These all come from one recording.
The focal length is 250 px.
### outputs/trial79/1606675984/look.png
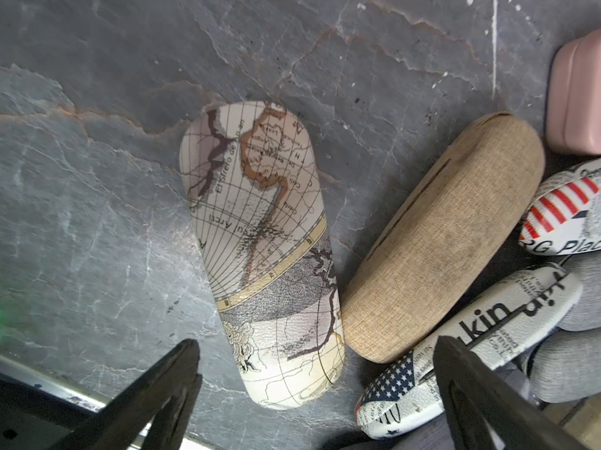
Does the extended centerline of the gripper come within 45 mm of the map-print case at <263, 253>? yes
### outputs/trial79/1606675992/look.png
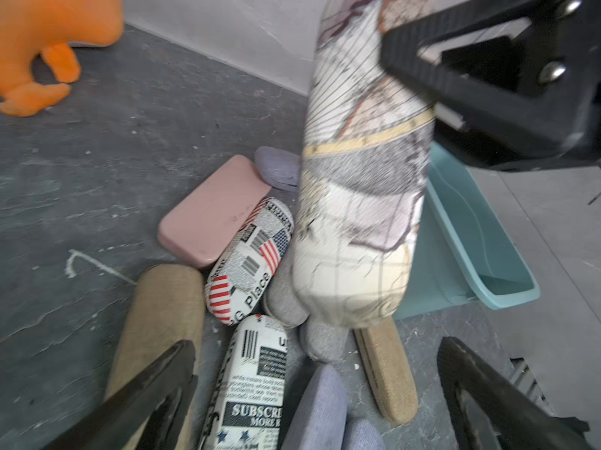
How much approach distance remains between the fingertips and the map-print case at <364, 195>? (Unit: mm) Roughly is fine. approx. 42 mm
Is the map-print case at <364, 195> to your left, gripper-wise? no
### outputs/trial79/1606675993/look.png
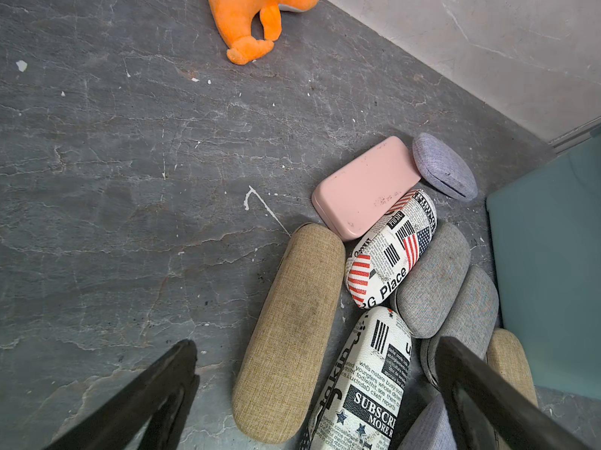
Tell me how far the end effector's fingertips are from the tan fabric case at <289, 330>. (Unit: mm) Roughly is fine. approx. 111 mm
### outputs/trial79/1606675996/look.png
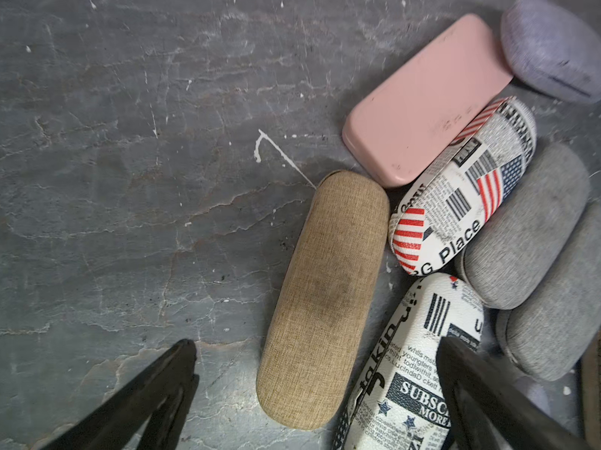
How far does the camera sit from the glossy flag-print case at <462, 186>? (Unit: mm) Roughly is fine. approx. 185 mm
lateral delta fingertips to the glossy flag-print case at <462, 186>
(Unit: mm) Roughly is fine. right: 106 mm
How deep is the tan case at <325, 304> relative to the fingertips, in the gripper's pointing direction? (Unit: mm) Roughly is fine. approx. 59 mm
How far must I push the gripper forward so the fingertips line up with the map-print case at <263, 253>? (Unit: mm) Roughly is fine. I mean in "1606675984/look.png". approx. 37 mm
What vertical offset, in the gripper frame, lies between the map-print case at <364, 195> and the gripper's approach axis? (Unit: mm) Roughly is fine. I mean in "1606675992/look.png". up: 44 mm
